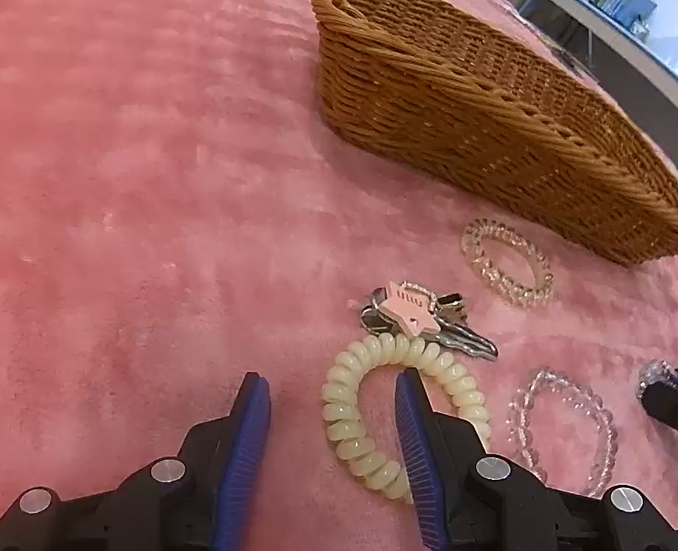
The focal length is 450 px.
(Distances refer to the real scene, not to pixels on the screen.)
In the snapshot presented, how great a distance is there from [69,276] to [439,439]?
10.7 cm

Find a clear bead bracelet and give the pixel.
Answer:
(564,434)

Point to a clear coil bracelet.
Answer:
(509, 265)

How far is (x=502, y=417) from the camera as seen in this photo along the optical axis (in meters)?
0.144

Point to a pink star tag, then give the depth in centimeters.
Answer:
(417, 313), 14.8 centimeters

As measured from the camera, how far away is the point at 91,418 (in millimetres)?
93

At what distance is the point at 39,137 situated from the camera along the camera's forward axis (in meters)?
0.137

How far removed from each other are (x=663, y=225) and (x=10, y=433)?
302 millimetres

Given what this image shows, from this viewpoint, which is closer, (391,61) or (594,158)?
(391,61)

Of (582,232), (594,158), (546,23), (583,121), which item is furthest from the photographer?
(546,23)

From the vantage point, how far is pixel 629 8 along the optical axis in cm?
161.5

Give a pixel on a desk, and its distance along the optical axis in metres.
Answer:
(630, 45), 1.289 metres

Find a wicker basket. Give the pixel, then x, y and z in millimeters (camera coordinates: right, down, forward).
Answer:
(491, 119), at (64, -66, 175)

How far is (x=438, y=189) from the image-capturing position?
22.0 cm

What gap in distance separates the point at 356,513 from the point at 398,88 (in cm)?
15.5

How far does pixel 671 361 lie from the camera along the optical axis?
222 millimetres

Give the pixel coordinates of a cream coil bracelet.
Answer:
(381, 420)

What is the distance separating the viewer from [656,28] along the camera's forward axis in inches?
63.08

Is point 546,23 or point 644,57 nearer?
point 644,57

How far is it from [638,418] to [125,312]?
0.220 meters

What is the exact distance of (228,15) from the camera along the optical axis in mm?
264

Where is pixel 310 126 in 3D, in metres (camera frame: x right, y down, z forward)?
(-0.014, -0.072, 0.209)

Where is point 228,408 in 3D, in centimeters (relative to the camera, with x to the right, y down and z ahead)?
(-2.8, 3.4, 11.1)
